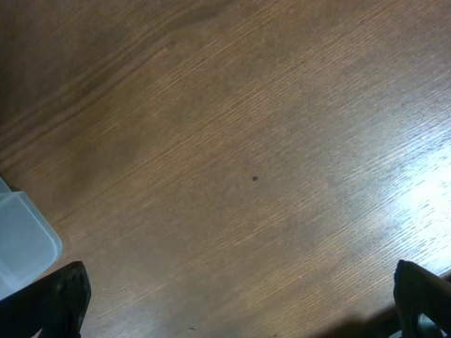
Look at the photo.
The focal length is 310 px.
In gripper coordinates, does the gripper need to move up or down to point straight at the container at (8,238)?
down
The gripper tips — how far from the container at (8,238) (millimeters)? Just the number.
301
